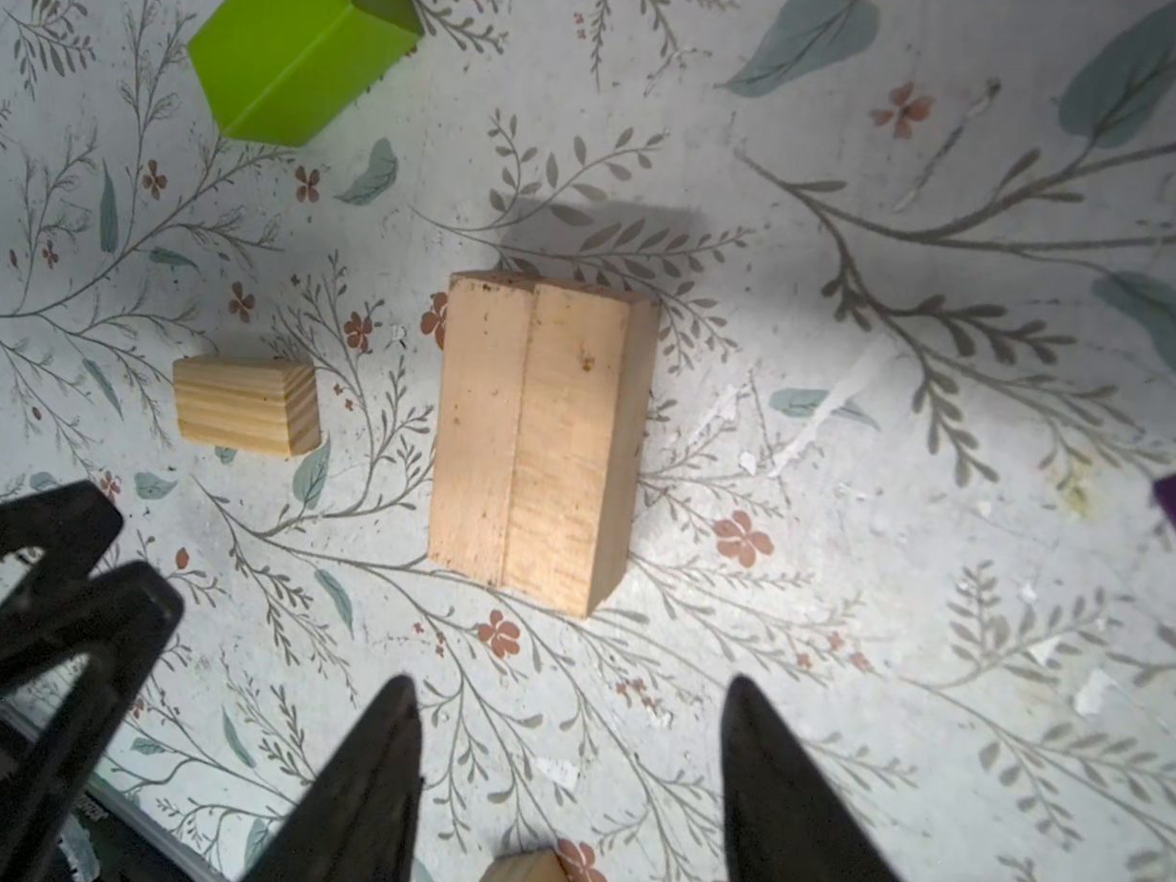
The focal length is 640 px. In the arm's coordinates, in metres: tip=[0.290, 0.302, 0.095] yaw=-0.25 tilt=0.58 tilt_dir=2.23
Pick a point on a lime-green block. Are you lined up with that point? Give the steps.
Lime-green block: at (302, 27)
Going straight down, the gripper lands at: (712, 513)
Error right in the picture: about -0.102 m
Error up in the picture: about 0.121 m
Picture right, in the arm's axes = (cos(yaw), sin(yaw)) = (cos(-0.25), sin(-0.25)) = (0.969, -0.247)
Picture up, in the arm's axes = (-sin(yaw), cos(yaw)) = (0.247, 0.969)
Move = error right * picture right + error up * picture up = -0.102 * (0.969, -0.247) + 0.121 * (0.247, 0.969) = (-0.069, 0.142) m
New position = tip + move = (0.290, 0.302) + (-0.069, 0.142) = (0.221, 0.444) m
Distance to move = sqrt((-0.069)^2 + 0.142^2) = 0.158 m
Lined up (within 0.02 m)? 0.158 >= 0.02, so no
